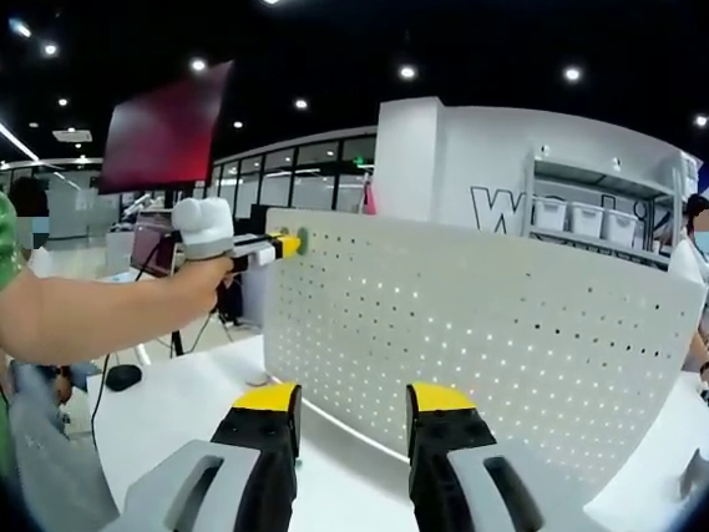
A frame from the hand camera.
Taking the spot at pixel (373, 226) as the reference, the spot at pixel (474, 156) is farther away by 206.4 centimeters.
Taking the spot at pixel (537, 206) as the reference, the spot at pixel (253, 147) is farther away by 321.8 centimeters.
The camera is separated from the spot at pixel (416, 280) by 31.7 centimeters.
The spot at pixel (433, 288) sits 30.4 centimeters from the camera.
The straight-line distance between the spot at pixel (537, 206) and the spot at pixel (373, 226) is 194.2 centimeters.
Seen from the camera, the spot at pixel (449, 376) lies at a depth of 29.6 centimeters.
